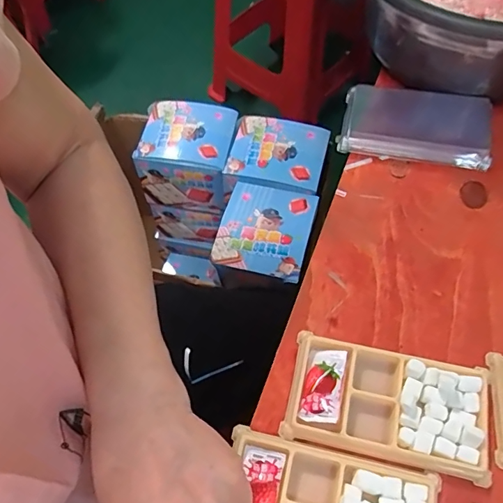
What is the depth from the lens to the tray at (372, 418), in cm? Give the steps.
Edges: (290, 389), (487, 432)
Physical size across the line of sight ≈ 14.1 cm
Size in pixels = √((487 - 290)² + (432 - 389)²) = 202 px
Focal length ≈ 450 px
Distance from the camera = focal length · physical size / size in pixels = 450 · 14.1 / 202 = 31.4 cm
